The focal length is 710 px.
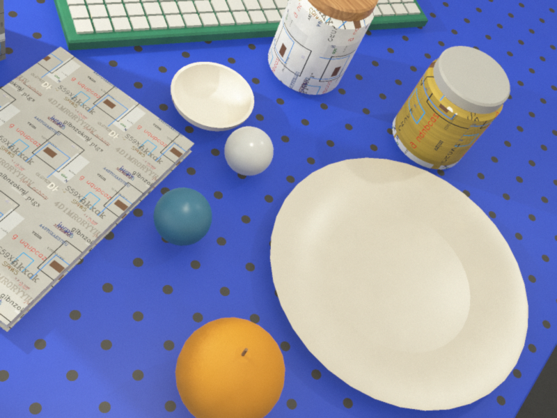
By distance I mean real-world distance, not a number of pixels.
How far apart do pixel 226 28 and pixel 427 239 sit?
1.011ft

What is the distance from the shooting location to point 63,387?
532mm

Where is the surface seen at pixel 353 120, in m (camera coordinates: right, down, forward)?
(0.080, -0.095, 0.765)

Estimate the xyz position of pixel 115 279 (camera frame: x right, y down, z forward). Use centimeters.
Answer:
(-13.5, 5.8, 59.0)

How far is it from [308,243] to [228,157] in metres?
0.109

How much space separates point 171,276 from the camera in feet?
1.988

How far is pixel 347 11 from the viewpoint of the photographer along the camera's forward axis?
667mm

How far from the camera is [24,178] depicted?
0.599 meters

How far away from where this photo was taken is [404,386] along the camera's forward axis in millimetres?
600

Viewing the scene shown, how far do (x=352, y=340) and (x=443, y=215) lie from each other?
0.180 meters

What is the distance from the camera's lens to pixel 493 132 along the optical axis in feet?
2.688

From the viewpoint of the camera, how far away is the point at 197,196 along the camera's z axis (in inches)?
23.56

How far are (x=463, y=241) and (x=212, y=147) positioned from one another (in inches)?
10.44

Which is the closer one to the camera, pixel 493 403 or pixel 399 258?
pixel 493 403

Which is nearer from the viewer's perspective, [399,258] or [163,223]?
[163,223]

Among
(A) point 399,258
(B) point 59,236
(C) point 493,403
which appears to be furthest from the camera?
(A) point 399,258

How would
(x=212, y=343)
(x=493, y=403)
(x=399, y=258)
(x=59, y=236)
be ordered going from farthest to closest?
(x=399, y=258) → (x=493, y=403) → (x=59, y=236) → (x=212, y=343)

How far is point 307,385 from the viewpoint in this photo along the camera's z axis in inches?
23.19

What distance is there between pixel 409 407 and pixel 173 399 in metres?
0.194

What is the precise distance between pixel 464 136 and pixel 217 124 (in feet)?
0.804

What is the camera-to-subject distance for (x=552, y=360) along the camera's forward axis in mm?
1832

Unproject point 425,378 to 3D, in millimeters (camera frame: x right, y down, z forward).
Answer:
(127, 146, 611)
